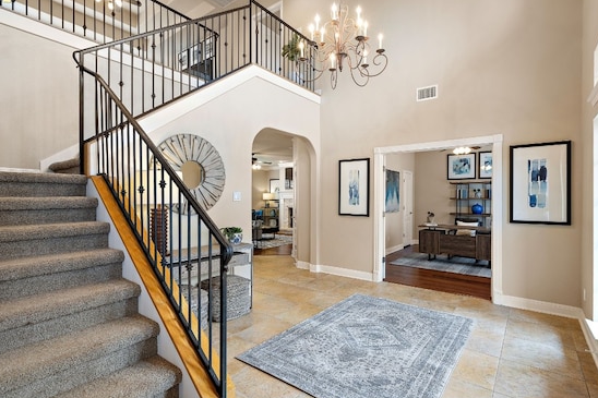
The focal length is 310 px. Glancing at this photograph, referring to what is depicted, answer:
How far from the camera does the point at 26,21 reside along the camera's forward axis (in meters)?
3.75

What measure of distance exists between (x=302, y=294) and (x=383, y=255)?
1.71m

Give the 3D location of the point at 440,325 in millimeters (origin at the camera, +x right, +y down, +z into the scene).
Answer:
(1587, 1417, 3329)

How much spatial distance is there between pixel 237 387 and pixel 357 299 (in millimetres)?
2325

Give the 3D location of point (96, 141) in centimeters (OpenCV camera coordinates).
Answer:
(-182, -52, 289)

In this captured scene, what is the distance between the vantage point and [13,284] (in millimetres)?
1838

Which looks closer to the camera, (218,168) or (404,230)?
(218,168)

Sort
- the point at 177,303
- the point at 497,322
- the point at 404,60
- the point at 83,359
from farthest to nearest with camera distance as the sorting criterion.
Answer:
the point at 404,60 > the point at 497,322 > the point at 177,303 > the point at 83,359

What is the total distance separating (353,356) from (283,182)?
11.1 meters

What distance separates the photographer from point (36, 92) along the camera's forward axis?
3.86 metres

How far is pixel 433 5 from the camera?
186 inches

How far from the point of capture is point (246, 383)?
2.37 metres

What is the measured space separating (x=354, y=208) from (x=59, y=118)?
4.44 metres

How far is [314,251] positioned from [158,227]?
3.26 m

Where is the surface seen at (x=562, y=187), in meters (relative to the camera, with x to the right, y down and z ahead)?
(3.26, -0.15, 3.63)

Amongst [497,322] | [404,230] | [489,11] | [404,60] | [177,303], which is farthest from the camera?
[404,230]

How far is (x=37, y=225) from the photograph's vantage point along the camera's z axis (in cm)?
223

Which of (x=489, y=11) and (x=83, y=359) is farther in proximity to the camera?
(x=489, y=11)

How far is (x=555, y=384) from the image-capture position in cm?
224

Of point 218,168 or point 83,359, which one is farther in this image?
point 218,168

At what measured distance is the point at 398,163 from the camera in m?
8.39

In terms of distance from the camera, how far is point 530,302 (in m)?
3.83

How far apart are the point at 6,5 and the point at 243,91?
9.45ft
